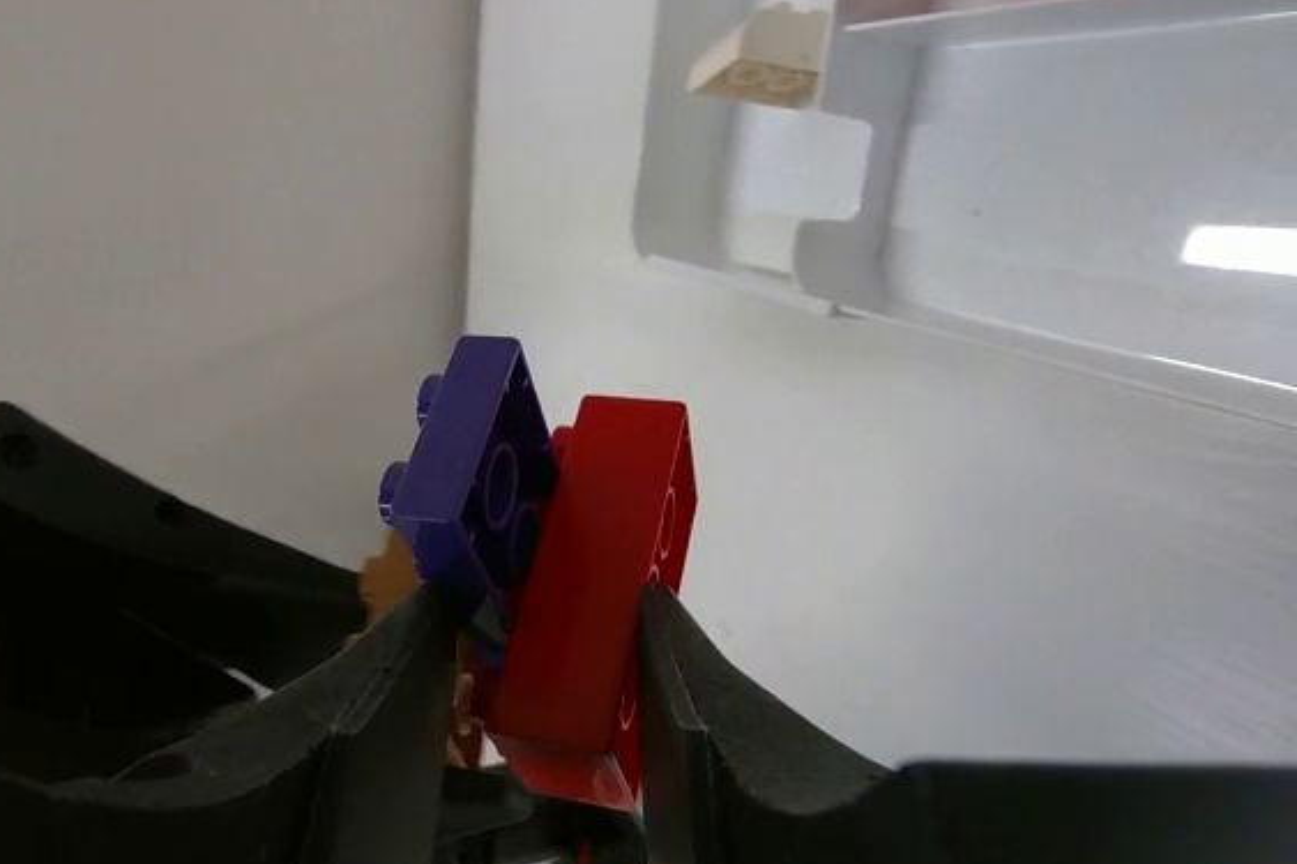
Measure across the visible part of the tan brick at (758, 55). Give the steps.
Actual span ≈ 3.5 cm
Endpoints: (750, 102), (768, 5)
Span in the image = √((768 − 750)² + (102 − 5)²) = 99 px
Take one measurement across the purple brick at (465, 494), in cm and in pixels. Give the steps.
Actual span ≈ 3.7 cm
Endpoints: (435, 587), (517, 340)
Span in the image = √((517 − 435)² + (587 − 340)²) = 260 px
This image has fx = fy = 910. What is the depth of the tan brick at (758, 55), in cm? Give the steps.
Depth = focal length × actual span / span in the image = 910 × 3.5 / 99 = 32.2 cm
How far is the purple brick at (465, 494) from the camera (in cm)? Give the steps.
Depth = focal length × actual span / span in the image = 910 × 3.7 / 260 = 12.9 cm
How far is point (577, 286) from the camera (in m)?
0.53
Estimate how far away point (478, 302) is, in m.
0.69
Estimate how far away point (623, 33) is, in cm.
46.2
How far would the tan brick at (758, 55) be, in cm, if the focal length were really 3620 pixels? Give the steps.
Depth = focal length × actual span / span in the image = 3620 × 3.5 / 99 = 128.0 cm
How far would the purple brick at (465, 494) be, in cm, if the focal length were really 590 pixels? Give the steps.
Depth = focal length × actual span / span in the image = 590 × 3.7 / 260 = 8.4 cm
